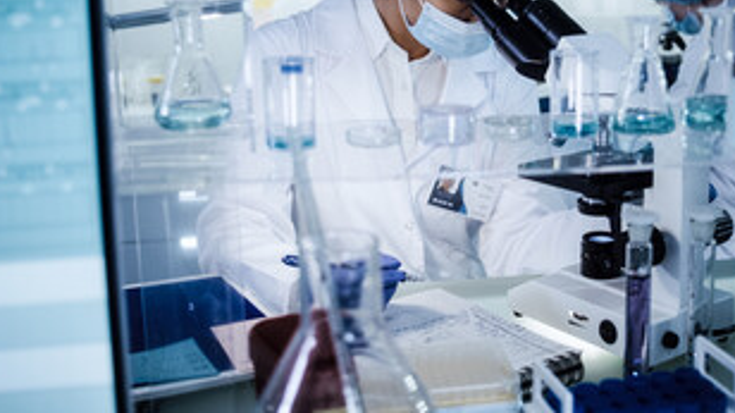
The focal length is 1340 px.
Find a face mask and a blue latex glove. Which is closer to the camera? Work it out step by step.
Face mask: pixel (445, 32), depth ~ 203.5 cm
Blue latex glove: pixel (385, 273), depth ~ 127.7 cm
Depths: 127.7 < 203.5
Closer to the camera: blue latex glove
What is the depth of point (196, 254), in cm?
128.6
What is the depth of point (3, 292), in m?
0.968
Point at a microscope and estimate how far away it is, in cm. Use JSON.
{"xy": [607, 196], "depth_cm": 128.9}
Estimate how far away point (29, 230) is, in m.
0.964
